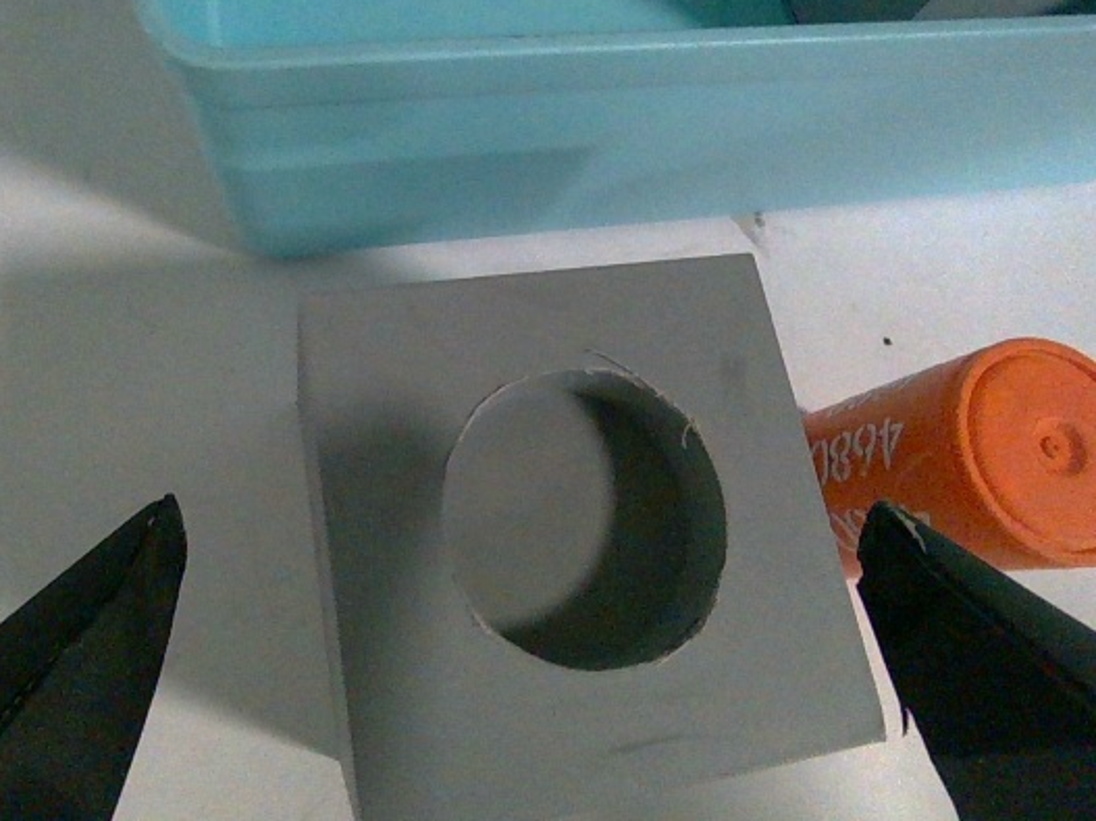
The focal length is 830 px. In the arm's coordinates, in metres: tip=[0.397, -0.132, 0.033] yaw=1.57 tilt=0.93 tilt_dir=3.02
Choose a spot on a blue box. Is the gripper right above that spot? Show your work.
Blue box: pixel (597, 73)
Where the gripper would land: (447, 549)
Gap right in the picture ≈ 0.022 m
Gap up in the picture ≈ 0.081 m
Picture right, in the arm's axes = (cos(yaw), sin(yaw)) = (cos(1.57), sin(1.57)) = (0.001, 1.000)
Picture up, in the arm's axes = (-sin(yaw), cos(yaw)) = (-1.000, 0.001)
Move = gap right · picture right + gap up · picture up = 0.022 · (0.001, 1.000) + 0.081 · (-1.000, 0.001) = (-0.081, 0.022) m
Goal = tip + move = (0.397, -0.132) + (-0.081, 0.022) = (0.316, -0.110) m
Length of the move = √((-0.081)² + 0.022²) = 0.084 m
Lined up (within 0.02 m)? 0.084 ≥ 0.02, so no
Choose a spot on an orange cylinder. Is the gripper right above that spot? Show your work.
Orange cylinder: pixel (982, 479)
Where the gripper would land: (447, 549)
Gap right in the picture ≈ 0.104 m
Gap up in the picture ≈ 0.017 m
Picture right, in the arm's axes = (cos(yaw), sin(yaw)) = (cos(1.57), sin(1.57)) = (0.001, 1.000)
Picture up, in the arm's axes = (-sin(yaw), cos(yaw)) = (-1.000, 0.001)
Move = gap right · picture right + gap up · picture up = 0.104 · (0.001, 1.000) + 0.017 · (-1.000, 0.001) = (-0.017, 0.104) m
Goal = tip + move = (0.397, -0.132) + (-0.017, 0.104) = (0.380, -0.028) m
Length of the move = √((-0.017)² + 0.104²) = 0.105 m
Lined up (within 0.02 m)? 0.105 ≥ 0.02, so no
